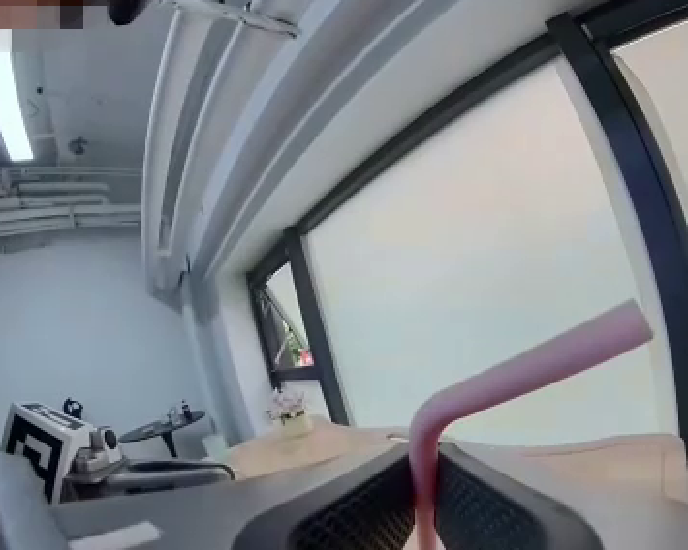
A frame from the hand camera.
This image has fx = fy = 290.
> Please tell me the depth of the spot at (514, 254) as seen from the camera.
82.1 centimeters
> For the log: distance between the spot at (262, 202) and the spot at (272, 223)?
25.2 centimeters
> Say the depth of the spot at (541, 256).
74.6 centimeters
